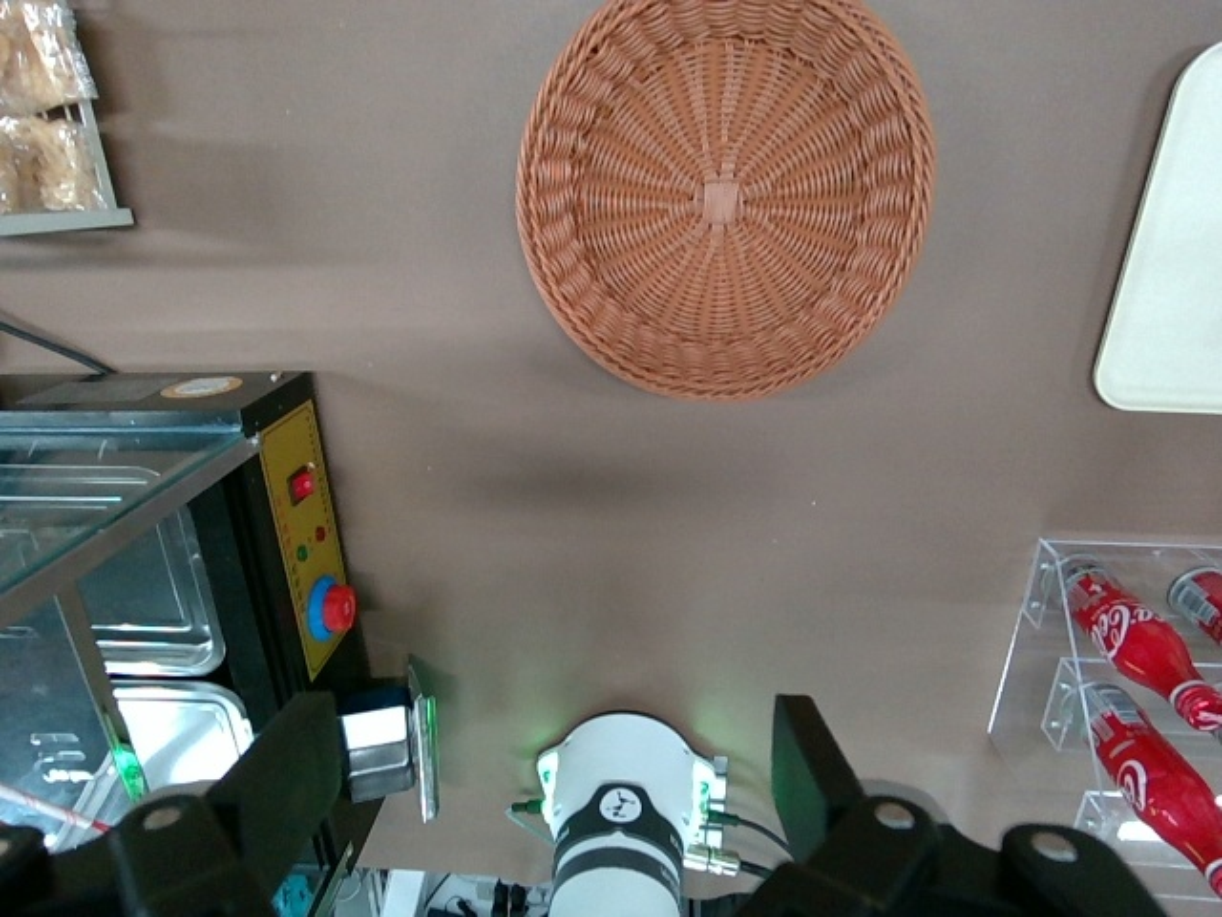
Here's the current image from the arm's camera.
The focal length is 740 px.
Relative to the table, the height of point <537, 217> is 5.1 cm.
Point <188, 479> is 19.5 cm above the table.
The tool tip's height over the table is 48.6 cm.
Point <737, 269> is 1.7 cm above the table.
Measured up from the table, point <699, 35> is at 1.9 cm.
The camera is 61.6 cm above the table.
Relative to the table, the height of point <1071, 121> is 0.0 cm.
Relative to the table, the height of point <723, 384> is 5.4 cm.
